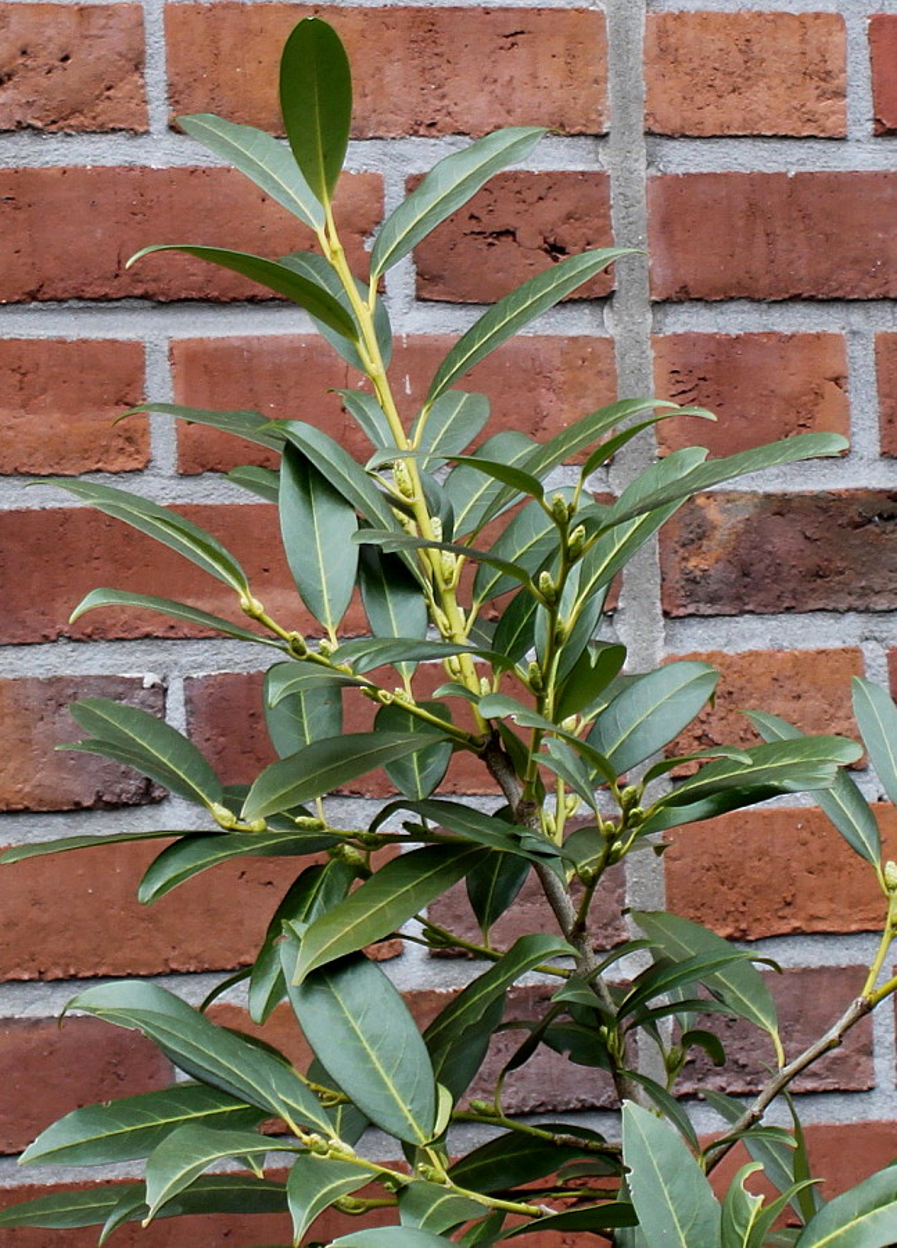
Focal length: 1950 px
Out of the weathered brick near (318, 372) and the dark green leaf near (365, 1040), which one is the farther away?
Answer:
weathered brick
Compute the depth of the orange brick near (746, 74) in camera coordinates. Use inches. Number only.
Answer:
45.5
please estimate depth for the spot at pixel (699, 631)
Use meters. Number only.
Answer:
1.154
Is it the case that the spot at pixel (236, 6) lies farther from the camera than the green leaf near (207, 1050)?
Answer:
yes
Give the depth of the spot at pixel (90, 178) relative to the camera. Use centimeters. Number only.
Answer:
112.2
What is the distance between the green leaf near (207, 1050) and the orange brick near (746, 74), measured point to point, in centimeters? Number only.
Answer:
67.5
